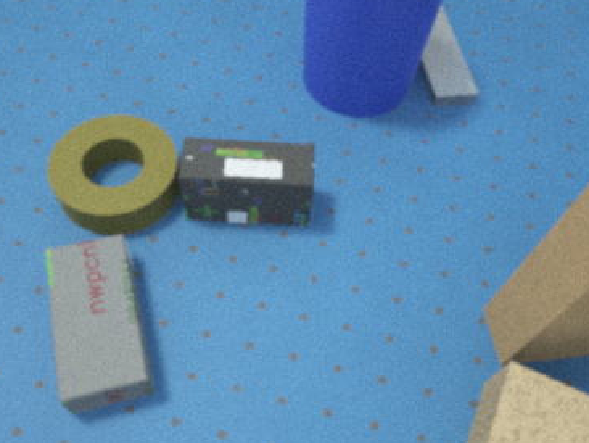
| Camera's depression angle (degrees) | 57 |
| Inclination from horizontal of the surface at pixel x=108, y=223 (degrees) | 89 |
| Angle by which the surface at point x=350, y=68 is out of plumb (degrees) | 3 |
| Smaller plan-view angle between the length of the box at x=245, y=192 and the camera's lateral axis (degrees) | 1 |
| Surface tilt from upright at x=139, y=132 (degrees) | 89 |
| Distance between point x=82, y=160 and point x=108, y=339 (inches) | 4.1 |
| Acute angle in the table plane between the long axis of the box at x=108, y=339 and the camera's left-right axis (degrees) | 74 |
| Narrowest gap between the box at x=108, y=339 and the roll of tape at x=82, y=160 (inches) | 0.5 |
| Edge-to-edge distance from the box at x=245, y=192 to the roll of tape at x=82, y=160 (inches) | 0.2 |
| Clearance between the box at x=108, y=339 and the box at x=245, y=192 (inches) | 1.3 |
